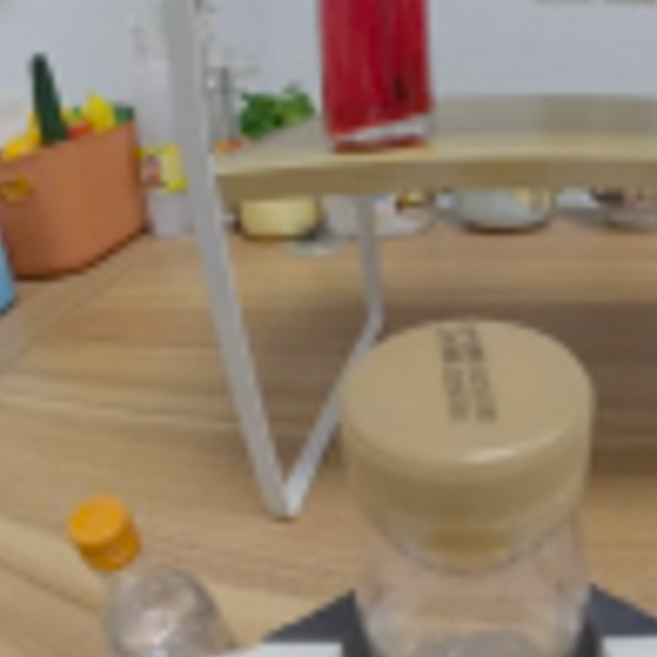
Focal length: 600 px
Tell me: the spot at column 204, row 177 or the spot at column 191, row 432, which is nearer the camera? Return JSON. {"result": "spot at column 204, row 177"}
Tell me: the spot at column 244, row 646 or the spot at column 613, row 197, which is nearer the camera? Return JSON. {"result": "spot at column 244, row 646"}
Tell me: the spot at column 358, row 633 or the spot at column 251, row 191, which is nearer the camera? Return JSON. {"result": "spot at column 358, row 633"}
distance from camera to the spot at column 291, row 284 in cm? Return JSON. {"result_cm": 52.3}
